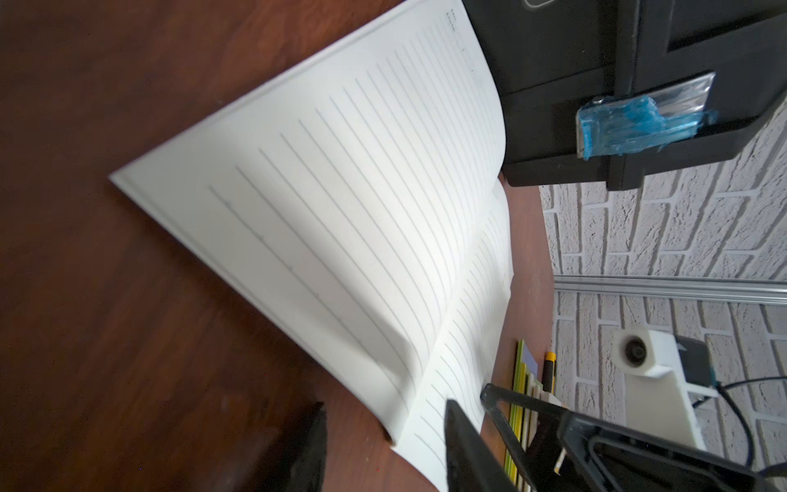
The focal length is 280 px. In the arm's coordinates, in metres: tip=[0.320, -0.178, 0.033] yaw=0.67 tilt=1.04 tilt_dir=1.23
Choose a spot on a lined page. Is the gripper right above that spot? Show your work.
Lined page: at (324, 190)
Where the gripper would land: (356, 397)
Gap right in the image ≈ -0.016 m
Gap up in the image ≈ 0.070 m
Image right, in the arm's axes = (cos(yaw), sin(yaw)) = (cos(0.67), sin(0.67)) = (0.784, 0.621)
Image up, in the arm's axes = (-sin(yaw), cos(yaw)) = (-0.621, 0.784)
Move = gap right × image right + gap up × image up = -0.016 × (0.784, 0.621) + 0.070 × (-0.621, 0.784) = (-0.056, 0.045) m
Goal = tip + move = (0.320, -0.178) + (-0.056, 0.045) = (0.264, -0.133) m
Length of the move = √((-0.056)² + 0.045²) = 0.072 m
Lined up (within 0.02 m)? 0.072 ≥ 0.02, so no
